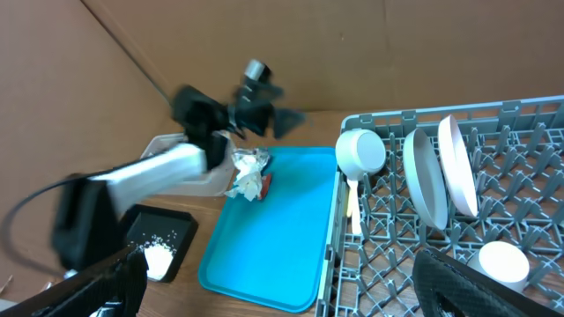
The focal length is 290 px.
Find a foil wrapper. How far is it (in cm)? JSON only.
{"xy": [249, 158], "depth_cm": 80.7}
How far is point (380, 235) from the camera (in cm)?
59.0
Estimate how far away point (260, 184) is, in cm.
76.7
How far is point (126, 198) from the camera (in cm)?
42.2
